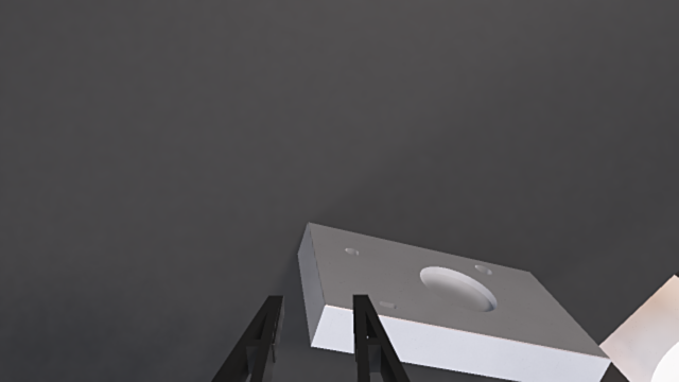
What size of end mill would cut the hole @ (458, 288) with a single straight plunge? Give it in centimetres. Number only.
5

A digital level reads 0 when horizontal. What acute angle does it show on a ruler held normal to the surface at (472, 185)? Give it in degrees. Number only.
90

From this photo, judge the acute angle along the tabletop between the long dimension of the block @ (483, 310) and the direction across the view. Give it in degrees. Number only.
17

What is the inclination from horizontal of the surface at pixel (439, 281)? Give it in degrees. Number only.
90

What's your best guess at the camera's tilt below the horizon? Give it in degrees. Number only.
67

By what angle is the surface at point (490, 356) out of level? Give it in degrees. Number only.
0

